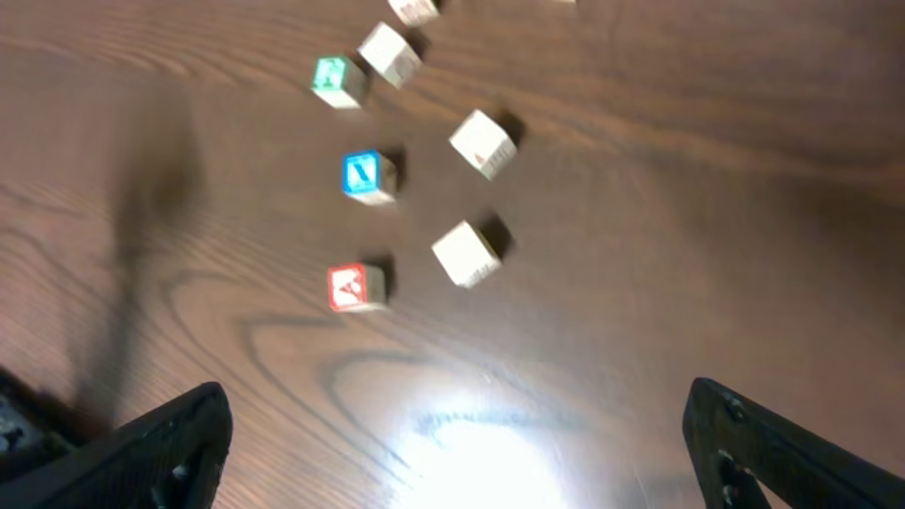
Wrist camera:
Q: A horizontal line sweeps down the photo from the top edge. Which of the wooden cube located at [393, 61] or the block located at [467, 255] does it touch first?
A: the wooden cube
Q: Treating the image as a 2D array with row 0 at the bottom, is the wooden cube located at [393, 61] in a higher-numbered row than the block located at [467, 255]?
A: yes
